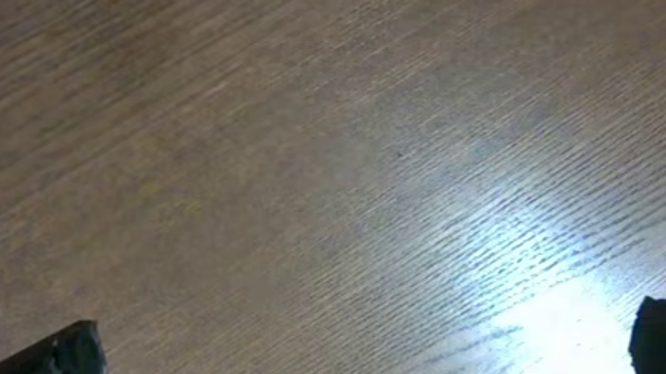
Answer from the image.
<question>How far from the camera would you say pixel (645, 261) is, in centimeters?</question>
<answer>23.9 cm</answer>
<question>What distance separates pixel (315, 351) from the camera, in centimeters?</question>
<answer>21.6 cm</answer>
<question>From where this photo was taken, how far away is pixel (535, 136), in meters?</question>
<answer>0.213 m</answer>
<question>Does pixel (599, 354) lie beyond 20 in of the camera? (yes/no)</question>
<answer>no</answer>
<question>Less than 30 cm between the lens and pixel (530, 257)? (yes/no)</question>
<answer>yes</answer>
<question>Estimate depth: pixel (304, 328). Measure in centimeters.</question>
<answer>21.3 cm</answer>
